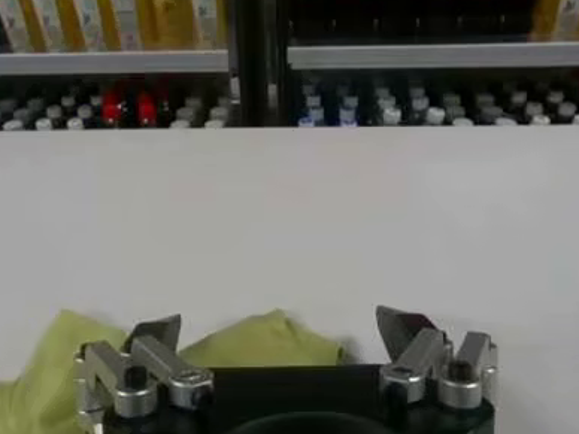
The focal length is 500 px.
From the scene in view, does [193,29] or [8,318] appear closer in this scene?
[8,318]

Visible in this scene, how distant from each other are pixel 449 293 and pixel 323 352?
8.0 cm

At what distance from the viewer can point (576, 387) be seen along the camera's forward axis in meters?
0.219

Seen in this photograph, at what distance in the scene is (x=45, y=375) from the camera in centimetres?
22.3

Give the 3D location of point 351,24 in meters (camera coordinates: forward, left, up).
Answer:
(0.877, -0.108, 0.340)

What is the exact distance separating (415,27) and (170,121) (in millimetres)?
505

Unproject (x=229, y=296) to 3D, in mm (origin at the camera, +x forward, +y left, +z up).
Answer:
(267, 33, -43)

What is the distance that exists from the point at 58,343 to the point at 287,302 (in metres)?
0.116

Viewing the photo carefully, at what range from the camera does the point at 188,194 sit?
0.349 meters

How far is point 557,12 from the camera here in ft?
2.773

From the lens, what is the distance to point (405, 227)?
31.5 centimetres

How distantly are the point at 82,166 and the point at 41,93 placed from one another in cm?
90.7

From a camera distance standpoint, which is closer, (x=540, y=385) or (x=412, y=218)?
(x=540, y=385)

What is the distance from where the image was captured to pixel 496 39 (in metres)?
0.863

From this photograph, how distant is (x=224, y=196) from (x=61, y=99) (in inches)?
36.34

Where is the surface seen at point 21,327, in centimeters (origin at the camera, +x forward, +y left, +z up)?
(24.8, 13.8, -5.7)

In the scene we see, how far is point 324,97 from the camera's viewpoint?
1.103 metres

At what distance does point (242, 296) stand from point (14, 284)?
132 mm

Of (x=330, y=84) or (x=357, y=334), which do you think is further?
(x=330, y=84)

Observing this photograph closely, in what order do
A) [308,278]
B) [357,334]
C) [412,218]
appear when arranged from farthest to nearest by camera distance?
[412,218] > [308,278] > [357,334]

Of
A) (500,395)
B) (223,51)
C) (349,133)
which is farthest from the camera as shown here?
(223,51)

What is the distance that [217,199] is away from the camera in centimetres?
34.4

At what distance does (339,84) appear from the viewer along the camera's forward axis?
1.103m
